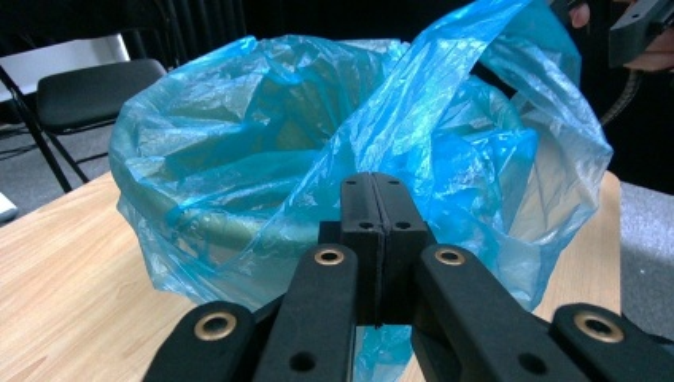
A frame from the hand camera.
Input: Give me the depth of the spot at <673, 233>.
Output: 47.5 in
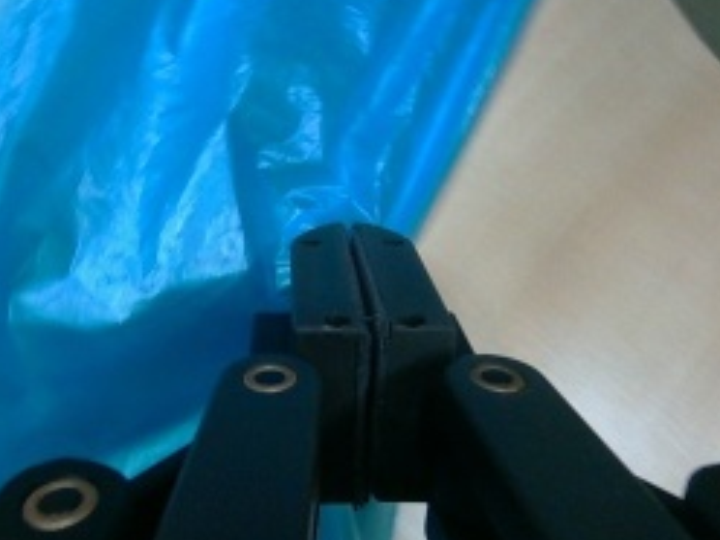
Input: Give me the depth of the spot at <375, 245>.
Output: 3.7 in
